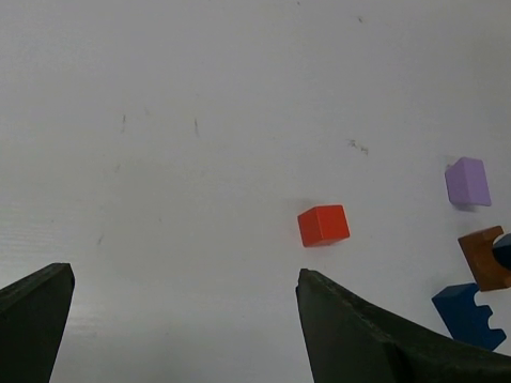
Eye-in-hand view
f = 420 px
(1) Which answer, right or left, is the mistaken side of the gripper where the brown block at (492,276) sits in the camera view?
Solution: Left.
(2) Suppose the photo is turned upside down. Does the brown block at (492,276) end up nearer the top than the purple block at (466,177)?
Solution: Yes.
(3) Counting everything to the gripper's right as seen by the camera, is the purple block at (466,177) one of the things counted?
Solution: Yes.
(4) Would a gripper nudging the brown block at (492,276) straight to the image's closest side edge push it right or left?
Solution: Right.
